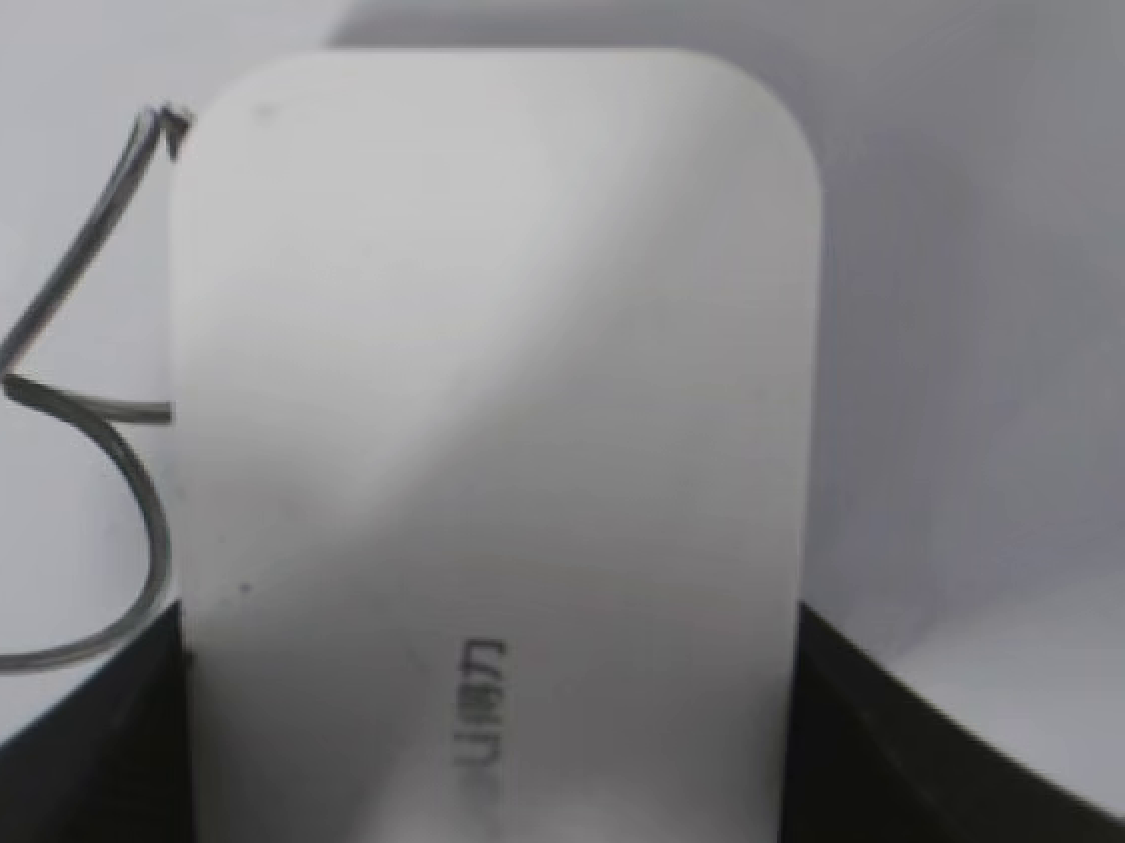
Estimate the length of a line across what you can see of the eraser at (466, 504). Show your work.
Physical size ≈ 6.1 cm
Edge pixels: (176, 504), (804, 504)
Apparent size = 804 - 176 = 628 px
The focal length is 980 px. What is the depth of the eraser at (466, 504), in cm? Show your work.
Depth = focal length · physical size / apparent size = 980 · 6.1 / 628 = 9.5 cm
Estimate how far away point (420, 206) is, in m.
0.09
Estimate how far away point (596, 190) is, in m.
0.09
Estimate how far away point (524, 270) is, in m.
0.09
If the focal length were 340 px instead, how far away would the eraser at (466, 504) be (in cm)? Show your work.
Depth = focal length · physical size / apparent size = 340 · 6.1 / 628 = 3.3 cm
